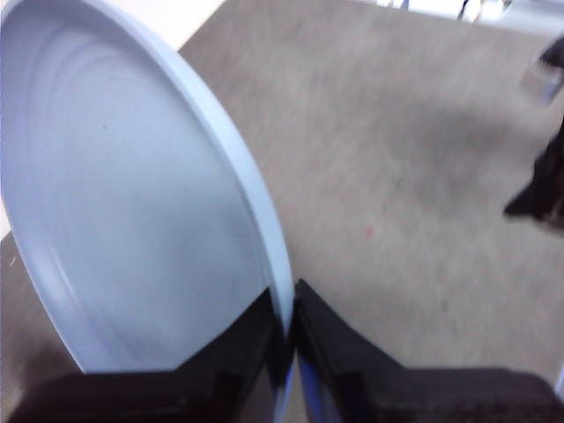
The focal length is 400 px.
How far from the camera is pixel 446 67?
0.65 m

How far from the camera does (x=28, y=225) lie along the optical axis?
0.20 metres

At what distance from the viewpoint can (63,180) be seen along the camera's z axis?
0.612 feet

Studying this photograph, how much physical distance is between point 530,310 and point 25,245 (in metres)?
0.48

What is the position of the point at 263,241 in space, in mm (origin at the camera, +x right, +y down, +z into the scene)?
(-6, 7, 103)

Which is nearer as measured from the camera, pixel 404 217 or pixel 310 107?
pixel 404 217

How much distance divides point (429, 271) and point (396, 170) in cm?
15.6

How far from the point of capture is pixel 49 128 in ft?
0.57

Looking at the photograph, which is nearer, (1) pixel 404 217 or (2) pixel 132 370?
(2) pixel 132 370

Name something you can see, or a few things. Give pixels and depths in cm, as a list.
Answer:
- blue plate (131,221): 17.2 cm

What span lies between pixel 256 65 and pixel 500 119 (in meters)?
0.42

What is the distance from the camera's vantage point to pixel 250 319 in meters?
0.10

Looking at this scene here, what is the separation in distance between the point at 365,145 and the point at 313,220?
0.474ft

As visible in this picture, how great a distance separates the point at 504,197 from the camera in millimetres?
522

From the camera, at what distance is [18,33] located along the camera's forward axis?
0.15 meters

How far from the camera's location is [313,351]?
9.0 cm

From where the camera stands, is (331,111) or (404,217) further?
(331,111)

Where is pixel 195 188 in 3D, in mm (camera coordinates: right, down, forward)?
(-33, -8, 139)
